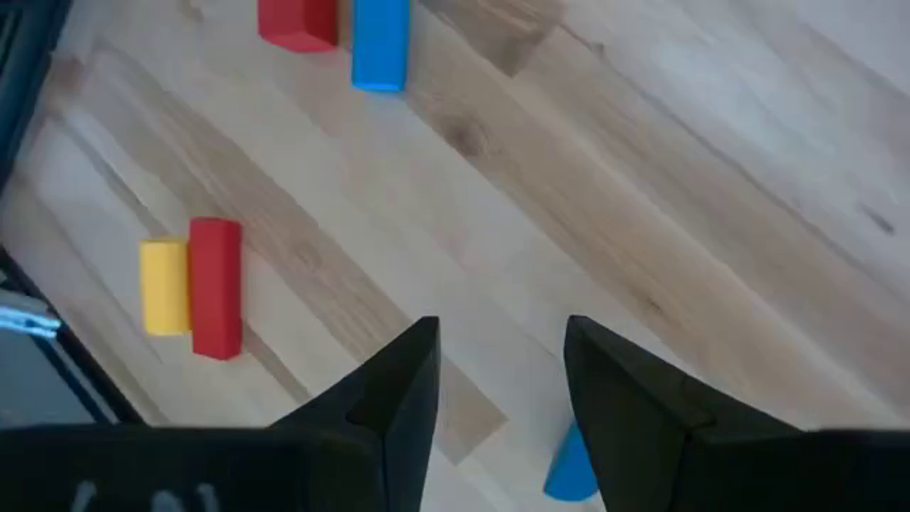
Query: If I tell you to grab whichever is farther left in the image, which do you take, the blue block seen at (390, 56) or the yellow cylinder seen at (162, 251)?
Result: The yellow cylinder
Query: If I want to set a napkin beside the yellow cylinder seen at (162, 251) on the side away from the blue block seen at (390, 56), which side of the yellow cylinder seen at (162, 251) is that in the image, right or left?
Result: Left
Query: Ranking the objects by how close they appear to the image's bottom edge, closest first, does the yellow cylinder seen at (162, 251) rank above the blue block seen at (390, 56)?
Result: Yes
